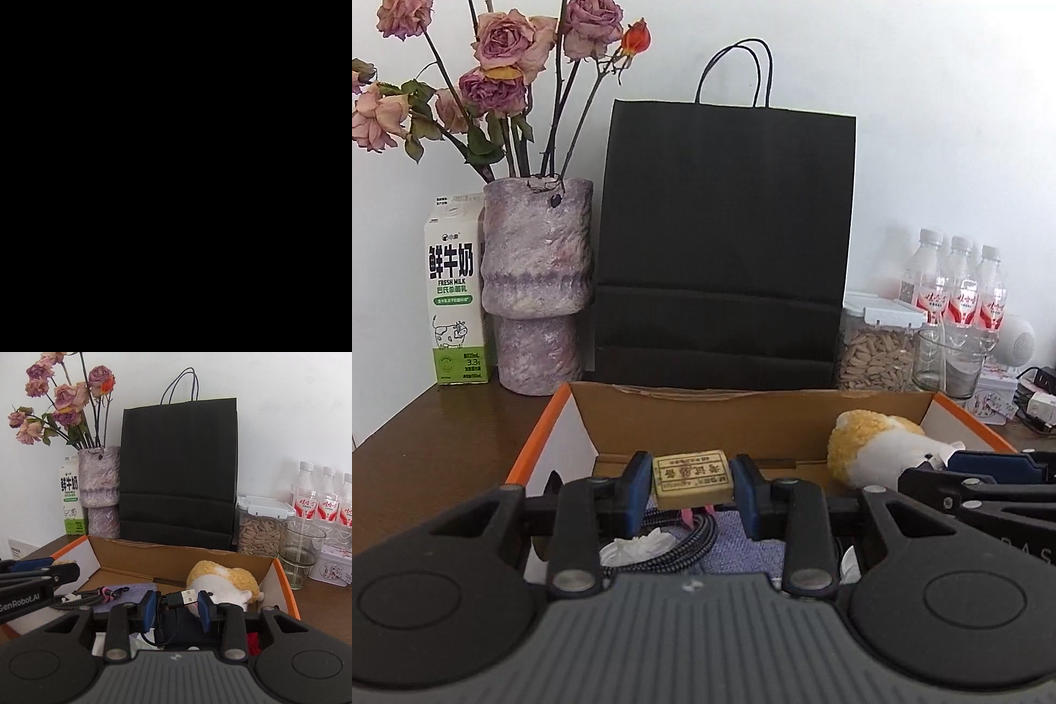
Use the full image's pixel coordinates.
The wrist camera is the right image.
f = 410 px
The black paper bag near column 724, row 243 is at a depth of 39 cm.
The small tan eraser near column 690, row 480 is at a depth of 14 cm.
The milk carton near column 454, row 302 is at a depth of 41 cm.
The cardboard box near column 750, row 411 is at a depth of 32 cm.
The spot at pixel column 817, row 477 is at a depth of 32 cm.
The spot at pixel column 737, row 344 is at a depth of 42 cm.
